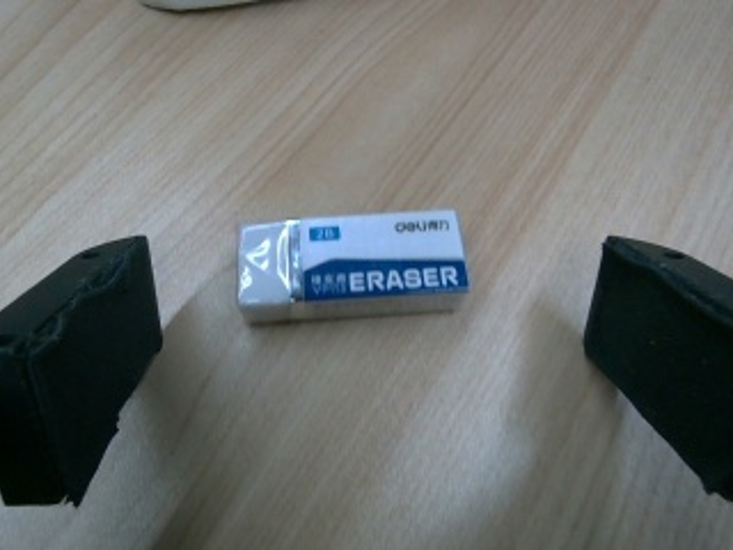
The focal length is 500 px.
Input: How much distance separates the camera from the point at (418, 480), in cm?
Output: ~8.9 cm
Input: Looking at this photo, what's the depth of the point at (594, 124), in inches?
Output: ~4.9 in
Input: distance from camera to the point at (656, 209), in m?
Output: ~0.115 m
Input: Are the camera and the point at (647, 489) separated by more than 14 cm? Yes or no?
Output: no
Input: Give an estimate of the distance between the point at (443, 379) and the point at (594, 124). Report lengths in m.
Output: ~0.075 m
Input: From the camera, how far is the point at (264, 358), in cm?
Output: ~9.6 cm
